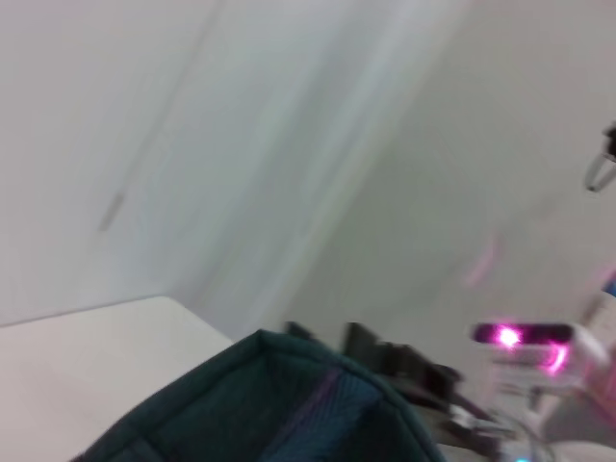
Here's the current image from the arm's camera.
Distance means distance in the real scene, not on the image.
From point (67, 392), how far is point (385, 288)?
1007 mm
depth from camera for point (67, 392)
468 mm
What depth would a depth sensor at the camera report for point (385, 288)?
1399 mm
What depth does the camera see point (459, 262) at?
1373 mm
